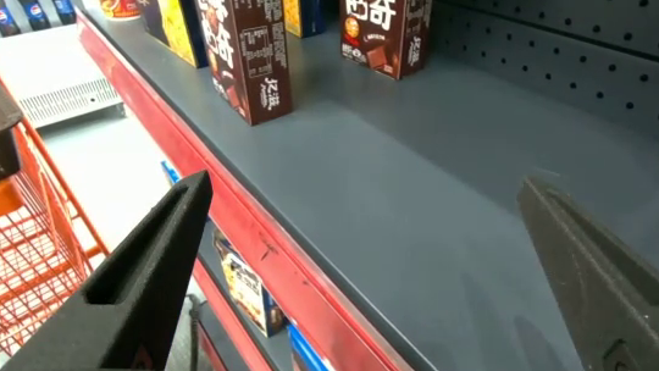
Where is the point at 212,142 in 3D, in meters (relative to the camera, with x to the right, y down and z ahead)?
(-0.104, -0.039, 0.363)

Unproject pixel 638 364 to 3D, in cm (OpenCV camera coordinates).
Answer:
(5.6, 3.2, 6.9)

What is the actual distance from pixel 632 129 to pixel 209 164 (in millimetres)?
375

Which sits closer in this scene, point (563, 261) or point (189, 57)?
point (563, 261)

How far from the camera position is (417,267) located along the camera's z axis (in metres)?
0.261

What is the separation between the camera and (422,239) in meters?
0.279

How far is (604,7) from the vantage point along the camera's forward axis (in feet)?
1.097

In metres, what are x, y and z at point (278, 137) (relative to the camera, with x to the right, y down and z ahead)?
(-0.046, -0.044, 0.371)

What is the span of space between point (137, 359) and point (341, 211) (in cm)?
23.3

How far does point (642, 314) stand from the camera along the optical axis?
70mm

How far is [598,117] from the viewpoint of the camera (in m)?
0.358

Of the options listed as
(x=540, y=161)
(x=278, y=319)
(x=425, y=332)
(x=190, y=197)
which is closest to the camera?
(x=190, y=197)

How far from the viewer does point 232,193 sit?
340 mm

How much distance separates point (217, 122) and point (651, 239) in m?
0.361

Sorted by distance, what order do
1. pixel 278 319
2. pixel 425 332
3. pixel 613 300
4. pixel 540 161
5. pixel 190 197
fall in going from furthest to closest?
1. pixel 278 319
2. pixel 540 161
3. pixel 425 332
4. pixel 190 197
5. pixel 613 300

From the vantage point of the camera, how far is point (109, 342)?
0.220 ft

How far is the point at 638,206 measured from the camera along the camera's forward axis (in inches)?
11.28

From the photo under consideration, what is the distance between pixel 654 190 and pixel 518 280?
152 millimetres

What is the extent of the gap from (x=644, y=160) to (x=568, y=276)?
1.024 ft

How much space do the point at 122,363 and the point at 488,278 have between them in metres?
0.229

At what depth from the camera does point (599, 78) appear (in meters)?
0.350

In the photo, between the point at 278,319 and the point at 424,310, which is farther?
the point at 278,319

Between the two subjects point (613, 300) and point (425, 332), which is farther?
point (425, 332)
